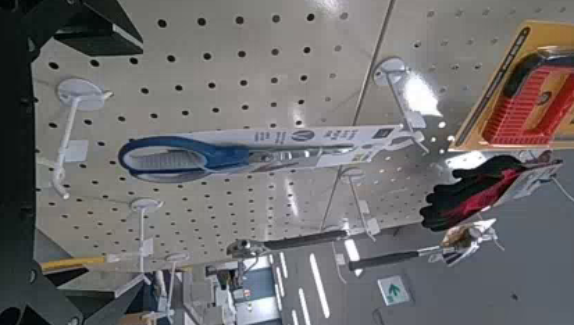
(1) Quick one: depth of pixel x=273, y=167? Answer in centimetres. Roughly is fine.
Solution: 26 centimetres
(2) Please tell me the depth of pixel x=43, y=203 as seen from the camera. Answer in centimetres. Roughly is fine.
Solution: 35 centimetres
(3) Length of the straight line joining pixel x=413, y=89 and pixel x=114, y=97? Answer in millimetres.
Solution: 300 millimetres
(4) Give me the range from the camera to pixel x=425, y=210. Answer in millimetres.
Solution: 416 millimetres
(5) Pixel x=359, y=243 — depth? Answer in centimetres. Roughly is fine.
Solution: 368 centimetres
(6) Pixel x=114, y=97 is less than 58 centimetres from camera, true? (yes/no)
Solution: yes
